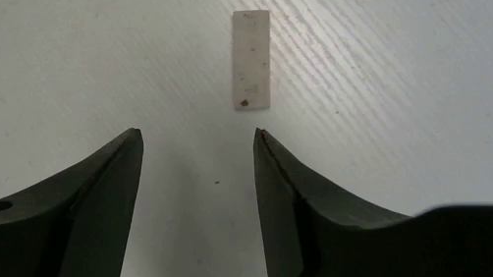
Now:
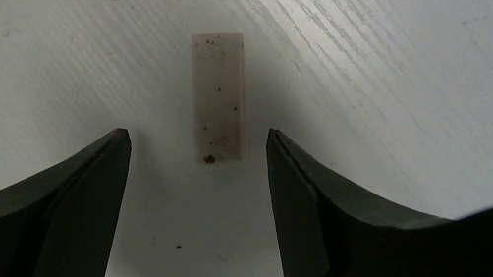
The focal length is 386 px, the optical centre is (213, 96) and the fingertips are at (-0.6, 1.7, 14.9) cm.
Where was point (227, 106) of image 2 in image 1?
[258, 62]
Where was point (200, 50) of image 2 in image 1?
[239, 21]
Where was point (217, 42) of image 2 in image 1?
[252, 15]
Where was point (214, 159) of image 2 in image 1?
[248, 103]
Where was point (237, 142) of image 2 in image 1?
[265, 89]
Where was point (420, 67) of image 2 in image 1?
[402, 37]
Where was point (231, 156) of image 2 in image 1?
[261, 100]
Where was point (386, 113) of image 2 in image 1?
[378, 72]
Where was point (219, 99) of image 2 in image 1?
[253, 57]
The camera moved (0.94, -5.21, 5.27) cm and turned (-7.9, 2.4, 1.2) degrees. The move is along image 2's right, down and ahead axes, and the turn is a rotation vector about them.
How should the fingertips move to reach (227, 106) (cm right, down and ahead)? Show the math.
Match in image 1: (258, 62)
Lens distortion: small
With the camera's turn undone = (258, 62) rotated by (7.9, -2.4, -1.2) degrees = (241, 7)
Disparity in y = 7 - 106 = -99 px
Pixels from centre = 7 - 96 = -89 px
Depth = (focal length × move down - pixels from centre × move ahead) / disparity = (386 × (-5.21) - (-89) × 5.27) / (-99) = (-2011.06 - (-469.03)) / (-99) = -1542.03 / (-99) = 15.6 cm
Right of the camera = (x - centre x) × depth / focal length = (227 - 213) × 15.6 / 386 = 0.6 cm
Down from the camera = (y - centre y) × depth / focal length = (106 - 96) × 15.6 / 386 = 0.4 cm
From the fingertips = (right, down, depth) - fingertips = (0.6, 0.4, 15.6) - (-0.6, 1.7, 14.9) = (1.2, -1.3, 0.7) cm
Between the fingers? maybe
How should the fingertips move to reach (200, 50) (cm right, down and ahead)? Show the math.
Match in image 1: (239, 21)
Lens distortion: small
With the camera's turn undone = (239, 21) rotated by (7.9, -2.4, -1.2) degrees = (221, -36)
Disparity in y = -36 - 50 = -86 px
Pixels from centre = -36 - 96 = -132 px
Depth = (focal length × move down - pixels from centre × move ahead) / disparity = (386 × (-5.21) - (-132) × 5.27) / (-86) = (-2011.06 - (-695.64)) / (-86) = -1315.42 / (-86) = 15.3 cm
Right of the camera = (x - centre x) × depth / focal length = (200 - 213) × 15.3 / 386 = -0.5 cm
Down from the camera = (y - centre y) × depth / focal length = (50 - 96) × 15.3 / 386 = -1.8 cm
From the fingertips = (right, down, depth) - fingertips = (-0.5, -1.8, 15.3) - (-0.6, 1.7, 14.9) = (0.1, -3.5, 0.4) cm
Between the fingers? no
